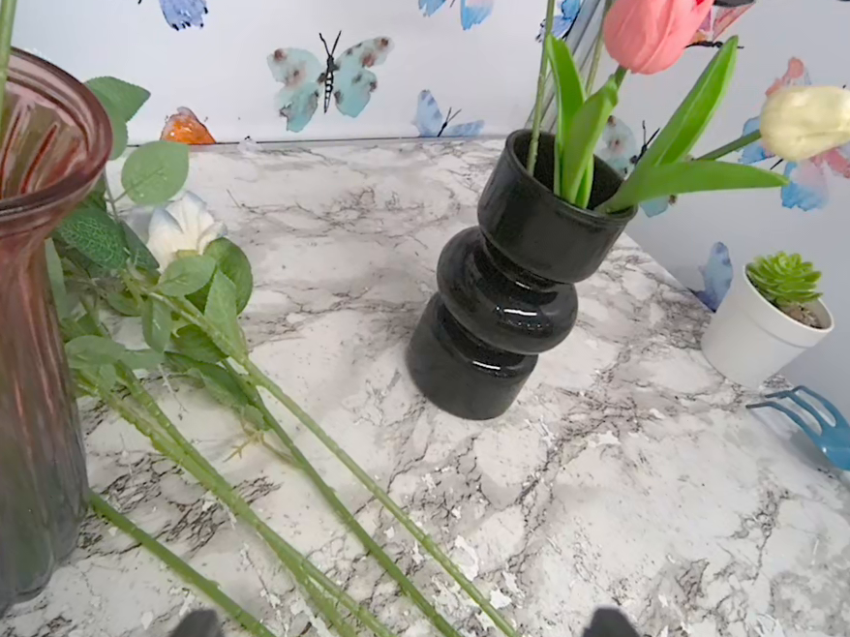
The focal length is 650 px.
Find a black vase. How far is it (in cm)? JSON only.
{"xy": [502, 309], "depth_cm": 42.6}
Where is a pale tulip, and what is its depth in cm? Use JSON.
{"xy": [812, 119], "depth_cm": 30.1}
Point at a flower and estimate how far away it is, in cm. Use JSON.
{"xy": [651, 26], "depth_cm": 26.2}
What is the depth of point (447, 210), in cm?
69.3
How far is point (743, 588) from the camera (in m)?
0.455
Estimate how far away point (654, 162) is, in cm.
37.9
